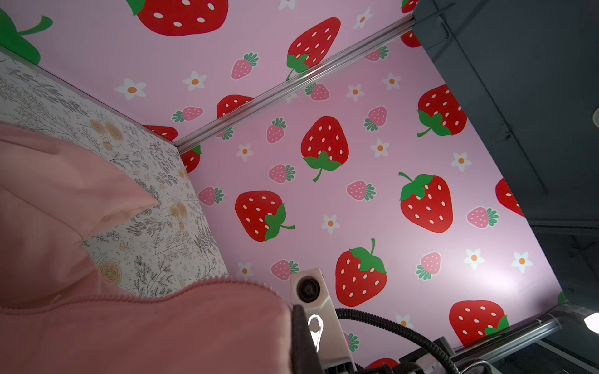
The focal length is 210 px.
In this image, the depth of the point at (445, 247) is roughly 68.8 cm.
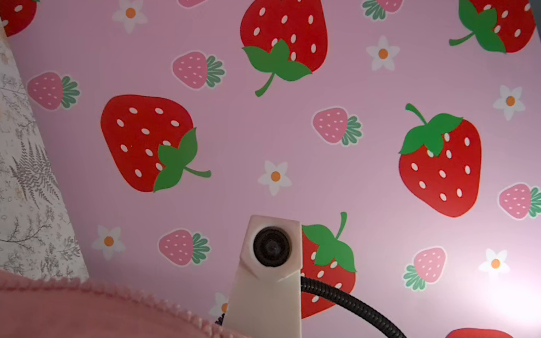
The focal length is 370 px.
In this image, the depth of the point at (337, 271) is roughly 71.9 cm.
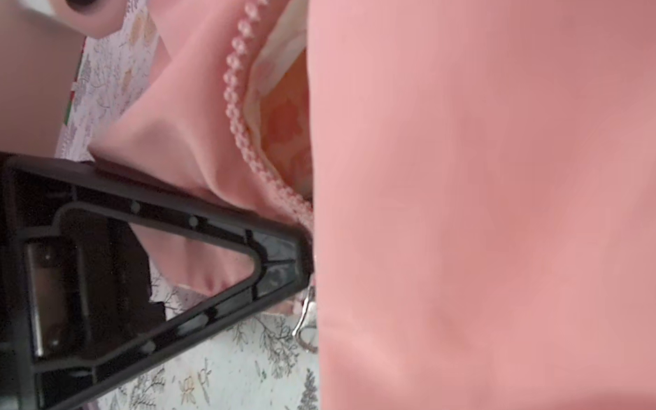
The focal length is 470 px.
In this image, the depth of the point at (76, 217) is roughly 13.2 cm.
